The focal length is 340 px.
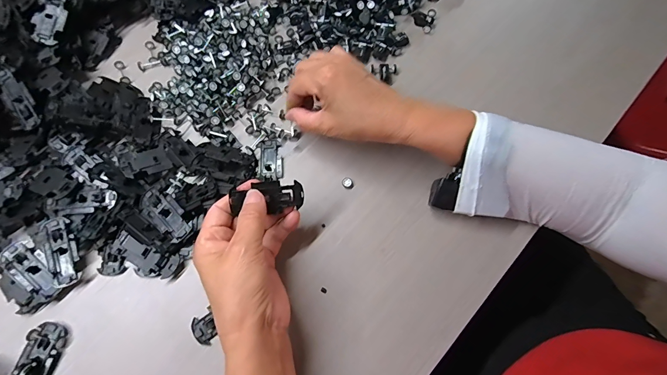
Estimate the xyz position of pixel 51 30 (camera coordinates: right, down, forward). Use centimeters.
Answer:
(-31.3, -17.5, 37.8)

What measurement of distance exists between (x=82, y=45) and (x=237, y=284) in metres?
0.366

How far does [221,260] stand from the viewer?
10.34 inches

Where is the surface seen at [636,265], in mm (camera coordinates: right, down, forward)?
(265, 69, 298)

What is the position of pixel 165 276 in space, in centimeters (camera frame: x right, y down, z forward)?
(-16.1, 8.5, 32.6)

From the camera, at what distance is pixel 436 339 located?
314 mm

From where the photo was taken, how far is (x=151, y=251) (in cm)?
32.7

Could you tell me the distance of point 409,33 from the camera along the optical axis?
1.465 ft

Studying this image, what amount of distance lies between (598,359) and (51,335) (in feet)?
1.667

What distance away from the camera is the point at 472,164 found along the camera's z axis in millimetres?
307

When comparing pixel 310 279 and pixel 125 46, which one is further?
pixel 125 46

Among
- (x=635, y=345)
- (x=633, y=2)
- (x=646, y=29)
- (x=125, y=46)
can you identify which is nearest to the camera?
(x=635, y=345)

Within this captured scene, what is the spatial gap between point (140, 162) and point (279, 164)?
0.143 metres

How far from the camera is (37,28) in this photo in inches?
14.72

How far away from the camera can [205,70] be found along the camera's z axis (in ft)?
1.290

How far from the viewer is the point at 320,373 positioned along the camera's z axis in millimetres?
295

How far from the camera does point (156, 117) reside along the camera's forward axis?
15.29 inches

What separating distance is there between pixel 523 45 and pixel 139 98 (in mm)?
772

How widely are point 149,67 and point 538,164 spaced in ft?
1.463

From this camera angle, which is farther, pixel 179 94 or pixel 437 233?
pixel 179 94

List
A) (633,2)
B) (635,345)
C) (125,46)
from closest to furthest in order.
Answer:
(635,345), (125,46), (633,2)

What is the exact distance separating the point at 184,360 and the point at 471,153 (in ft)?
1.033

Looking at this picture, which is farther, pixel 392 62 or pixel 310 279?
pixel 392 62
